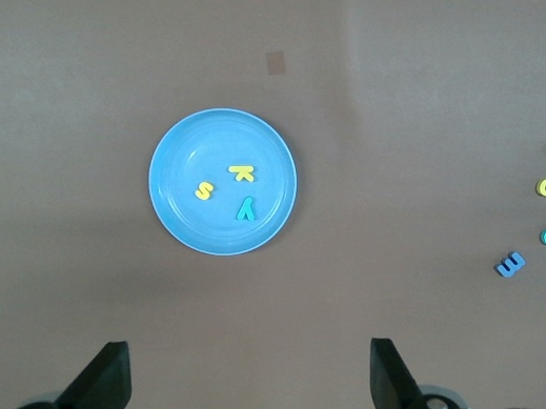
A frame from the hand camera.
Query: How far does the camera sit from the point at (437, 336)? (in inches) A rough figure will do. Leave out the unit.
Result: 24
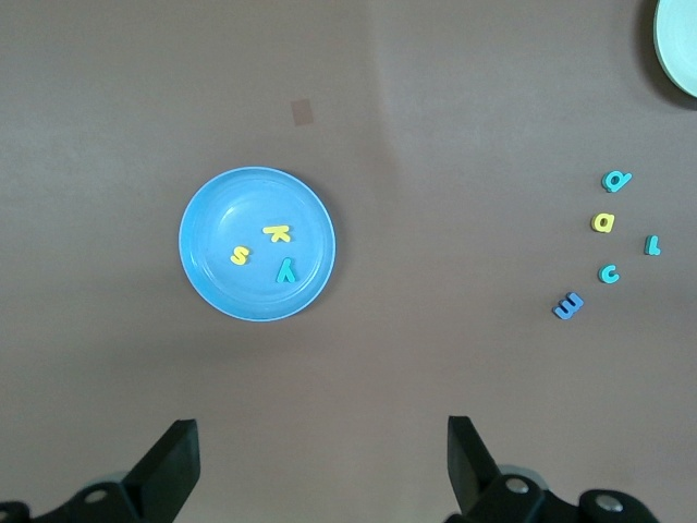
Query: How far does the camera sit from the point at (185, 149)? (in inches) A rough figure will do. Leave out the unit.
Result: 21
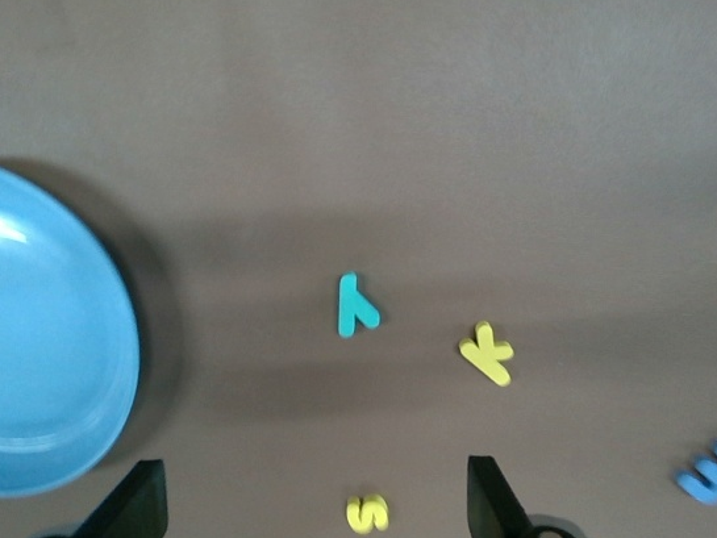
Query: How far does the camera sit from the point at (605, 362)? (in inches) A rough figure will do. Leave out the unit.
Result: 11
